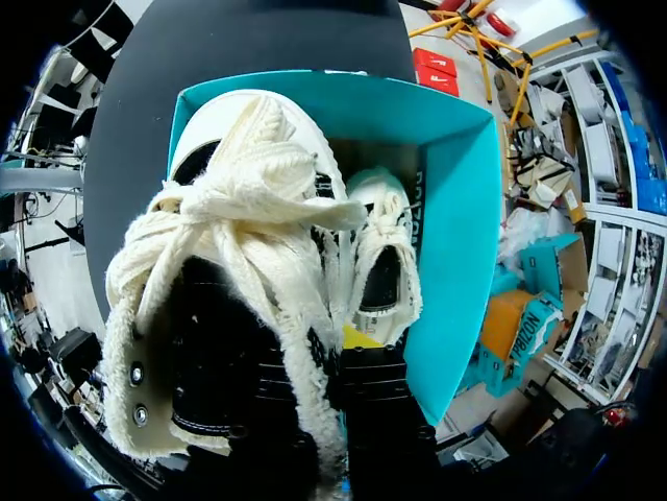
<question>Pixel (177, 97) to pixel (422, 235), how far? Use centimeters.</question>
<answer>around 45.3 centimeters</answer>
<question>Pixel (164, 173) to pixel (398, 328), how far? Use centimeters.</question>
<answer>around 41.4 centimeters</answer>
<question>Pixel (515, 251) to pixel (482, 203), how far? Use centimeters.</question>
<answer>around 128.5 centimeters</answer>
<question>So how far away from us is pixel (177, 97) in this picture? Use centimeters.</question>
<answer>around 23.2 centimeters</answer>
